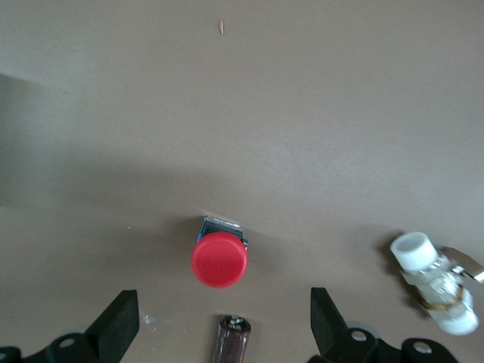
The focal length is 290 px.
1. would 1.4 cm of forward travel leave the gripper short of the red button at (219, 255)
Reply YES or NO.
YES.
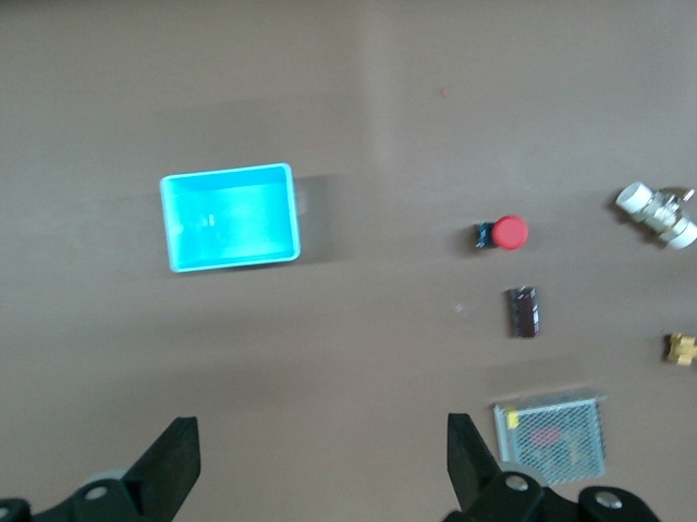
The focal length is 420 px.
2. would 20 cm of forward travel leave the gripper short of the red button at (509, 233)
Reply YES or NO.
YES.
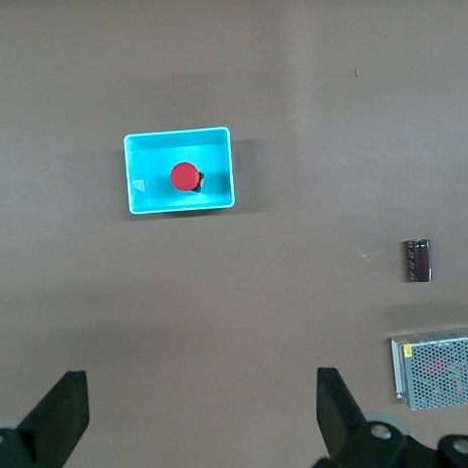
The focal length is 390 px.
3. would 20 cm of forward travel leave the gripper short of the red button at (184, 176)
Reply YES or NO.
YES.
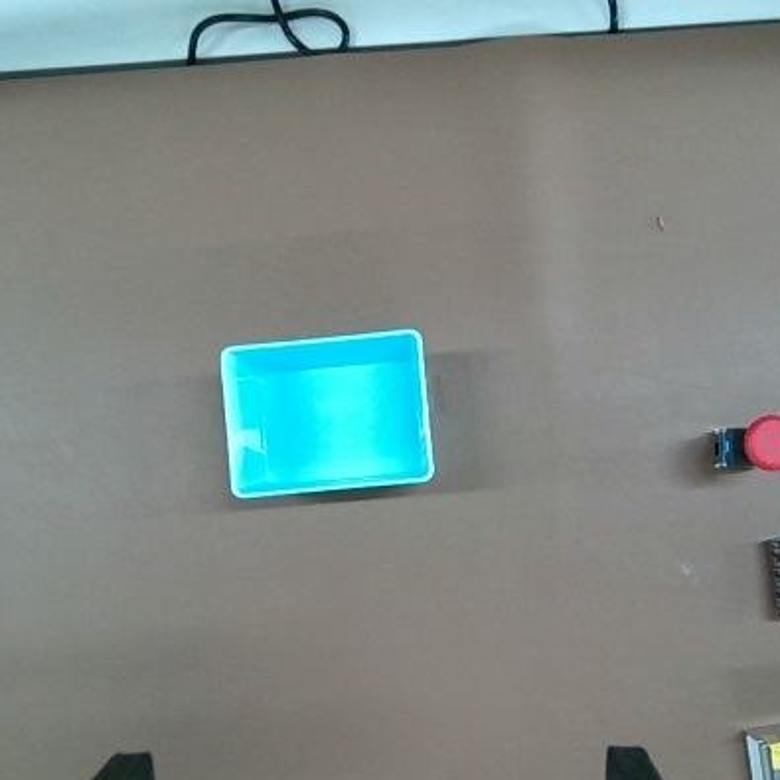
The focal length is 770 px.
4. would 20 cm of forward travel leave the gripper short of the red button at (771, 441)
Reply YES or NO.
YES.
